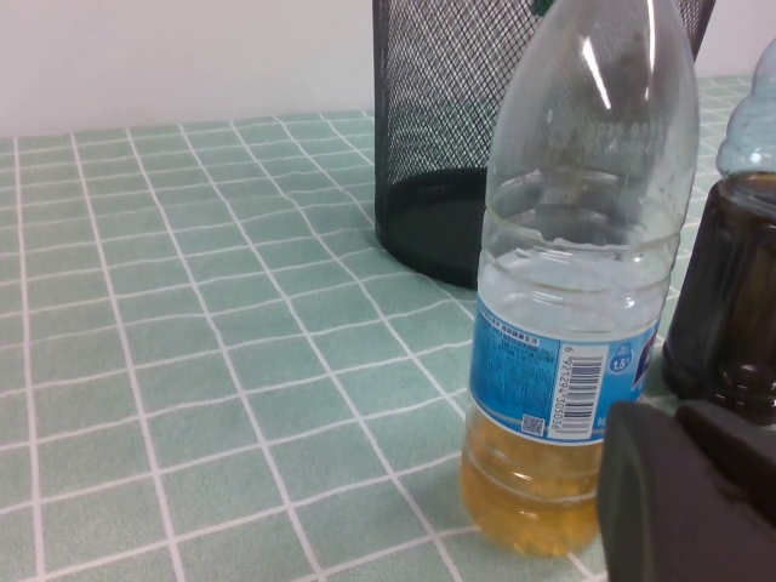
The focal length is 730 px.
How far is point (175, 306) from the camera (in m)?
0.432
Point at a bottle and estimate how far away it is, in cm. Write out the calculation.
Position in the image: (591, 169)
Edges: (481, 252), (667, 289)
Apparent size = sqrt((667 - 481)^2 + (289 - 252)^2) = 190 px
Actual size ≈ 6.0 cm
Distance from the camera = focal length * actual size / apparent size = 730 * 6.0 / 190 = 23.1 cm
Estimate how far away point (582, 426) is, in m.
0.247
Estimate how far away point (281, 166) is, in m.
0.619
